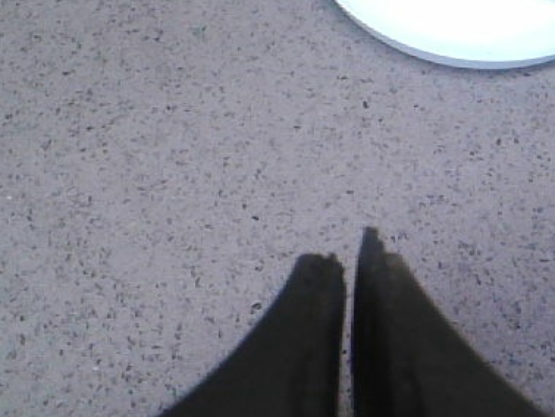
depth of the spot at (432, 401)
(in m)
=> 0.075
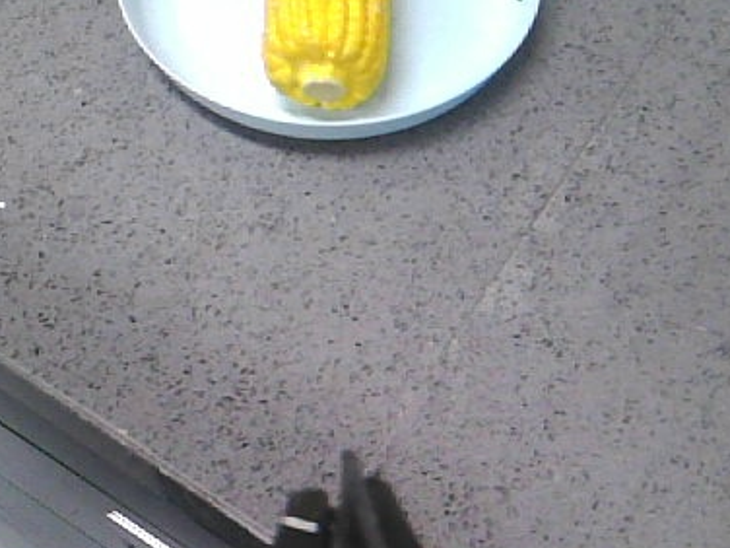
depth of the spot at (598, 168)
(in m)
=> 0.393
